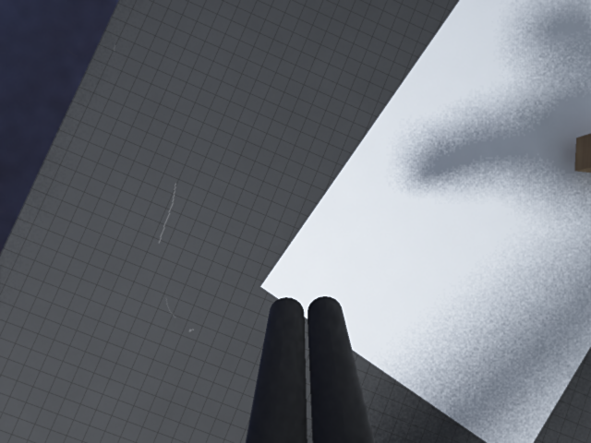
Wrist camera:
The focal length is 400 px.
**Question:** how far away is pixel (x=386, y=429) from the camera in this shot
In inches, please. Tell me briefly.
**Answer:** About 12.4 inches.

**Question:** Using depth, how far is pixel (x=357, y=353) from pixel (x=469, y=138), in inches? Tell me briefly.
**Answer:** Estimated: 7.7 inches.

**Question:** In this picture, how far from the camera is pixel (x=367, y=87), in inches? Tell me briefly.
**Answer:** Estimated at 12.8 inches.

